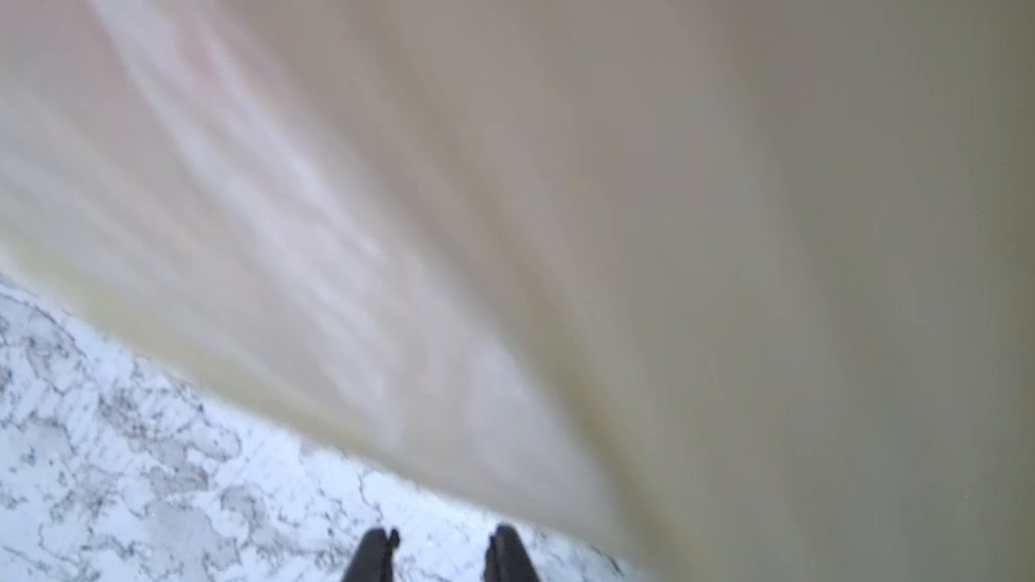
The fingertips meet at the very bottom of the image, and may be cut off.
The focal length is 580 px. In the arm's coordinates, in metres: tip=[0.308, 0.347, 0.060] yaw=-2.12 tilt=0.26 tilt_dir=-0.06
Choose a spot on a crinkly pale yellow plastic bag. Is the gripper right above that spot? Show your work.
Crinkly pale yellow plastic bag: pixel (663, 127)
Where the gripper would land: (467, 416)
Offset right in the image ≈ 0.040 m
Offset up in the image ≈ 0.065 m
Image right, in the arm's axes = (cos(yaw), sin(yaw)) = (cos(-2.12), sin(-2.12)) = (-0.522, -0.853)
Image up, in the arm's axes = (-sin(yaw), cos(yaw)) = (0.853, -0.522)
Move = offset right × image right + offset up × image up = 0.040 × (-0.522, -0.853) + 0.065 × (0.853, -0.522) = (0.035, -0.068) m
Goal = tip + move = (0.308, 0.347) + (0.035, -0.068) = (0.343, 0.279) m
Distance to move = √(0.035² + (-0.068)²) = 0.076 m
Lined up (within 0.02 m)? 0.076 ≥ 0.02, so no
